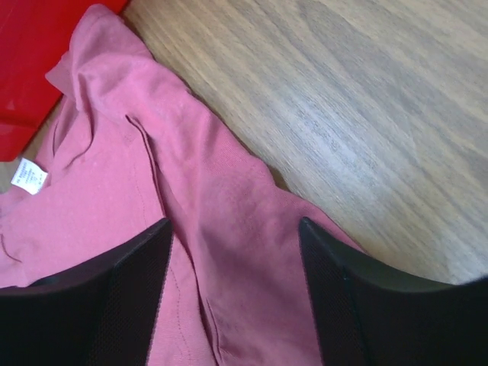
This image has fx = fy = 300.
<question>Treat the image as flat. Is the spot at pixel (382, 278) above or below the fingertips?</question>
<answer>Below.</answer>
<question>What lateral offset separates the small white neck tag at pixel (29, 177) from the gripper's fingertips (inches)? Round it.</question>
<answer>Left by 7 in.</answer>
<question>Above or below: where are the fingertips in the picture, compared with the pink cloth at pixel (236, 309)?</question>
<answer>Above.</answer>
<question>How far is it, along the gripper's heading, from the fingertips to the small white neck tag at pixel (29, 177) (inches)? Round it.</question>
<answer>4 in.</answer>
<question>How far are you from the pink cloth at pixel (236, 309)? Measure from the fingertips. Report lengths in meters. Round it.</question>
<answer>0.05 m.</answer>
